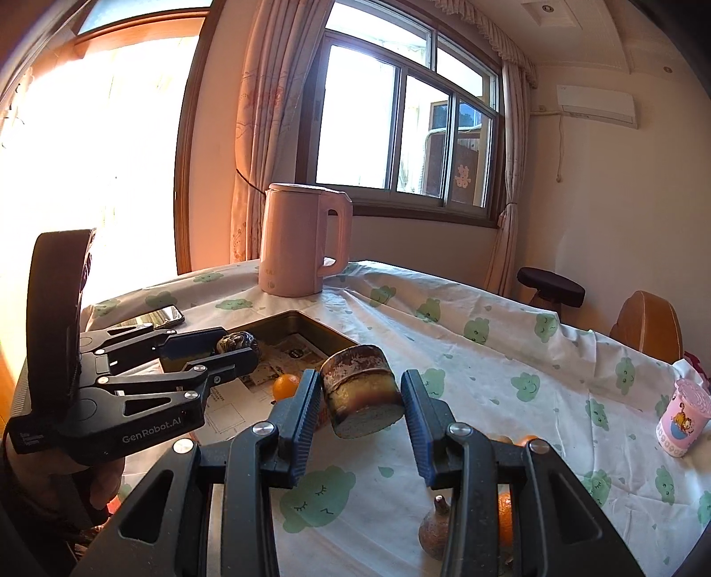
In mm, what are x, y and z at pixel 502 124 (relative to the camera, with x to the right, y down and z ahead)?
(1250, -1577, 1736)

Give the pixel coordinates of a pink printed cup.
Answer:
[682, 420]

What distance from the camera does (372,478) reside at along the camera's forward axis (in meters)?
0.191

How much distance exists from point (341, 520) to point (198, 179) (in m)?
1.192

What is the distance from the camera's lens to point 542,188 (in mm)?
1910

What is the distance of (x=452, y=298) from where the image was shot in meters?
0.467

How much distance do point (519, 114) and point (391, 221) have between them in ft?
5.407

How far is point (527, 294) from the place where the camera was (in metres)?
2.118

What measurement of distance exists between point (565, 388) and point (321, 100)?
55.59 inches

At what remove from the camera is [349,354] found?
111 mm

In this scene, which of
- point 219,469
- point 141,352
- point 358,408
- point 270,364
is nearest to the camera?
point 219,469

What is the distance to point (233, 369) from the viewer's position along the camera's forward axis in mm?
156

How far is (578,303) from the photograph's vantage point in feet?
5.005

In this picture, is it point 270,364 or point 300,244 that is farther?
point 300,244

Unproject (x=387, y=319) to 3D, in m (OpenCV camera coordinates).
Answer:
(0.049, 0.023, 0.459)

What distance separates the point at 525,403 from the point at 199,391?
34.3cm

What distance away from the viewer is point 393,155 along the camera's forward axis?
1.421m
